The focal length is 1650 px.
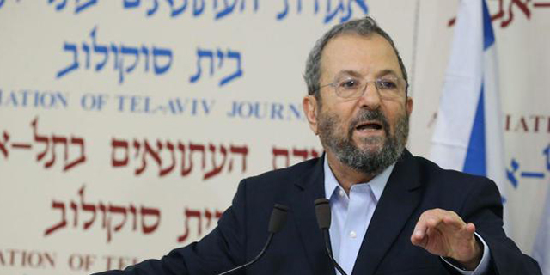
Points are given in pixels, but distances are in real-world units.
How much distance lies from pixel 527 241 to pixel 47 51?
2592mm

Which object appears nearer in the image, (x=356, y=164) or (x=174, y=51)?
(x=356, y=164)

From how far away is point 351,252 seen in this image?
4.93 metres

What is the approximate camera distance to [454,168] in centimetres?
693

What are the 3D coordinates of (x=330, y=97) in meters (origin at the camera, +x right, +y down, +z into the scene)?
(0.18, -0.13, 5.27)

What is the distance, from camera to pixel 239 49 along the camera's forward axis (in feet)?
25.9

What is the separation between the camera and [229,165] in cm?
789

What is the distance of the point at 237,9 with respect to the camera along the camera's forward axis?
26.0 ft

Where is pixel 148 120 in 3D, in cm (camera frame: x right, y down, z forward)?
(-62, -8, 800)

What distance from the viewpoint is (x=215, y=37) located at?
26.0 feet

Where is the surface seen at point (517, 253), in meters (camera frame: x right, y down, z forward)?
(0.63, 0.30, 4.27)

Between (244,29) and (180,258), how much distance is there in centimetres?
277

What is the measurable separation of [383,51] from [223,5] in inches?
112

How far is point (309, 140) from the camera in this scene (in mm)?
7762

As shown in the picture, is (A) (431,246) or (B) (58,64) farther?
(B) (58,64)

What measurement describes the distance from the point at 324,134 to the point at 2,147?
10.7 ft

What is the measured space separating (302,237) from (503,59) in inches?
104

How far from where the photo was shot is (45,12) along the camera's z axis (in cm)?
821

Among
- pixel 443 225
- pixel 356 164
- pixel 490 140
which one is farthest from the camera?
pixel 490 140

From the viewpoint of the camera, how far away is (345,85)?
17.0ft

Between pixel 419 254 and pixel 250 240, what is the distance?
0.67 meters

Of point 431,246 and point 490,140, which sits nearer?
point 431,246

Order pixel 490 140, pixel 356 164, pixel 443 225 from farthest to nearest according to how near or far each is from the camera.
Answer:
pixel 490 140
pixel 356 164
pixel 443 225
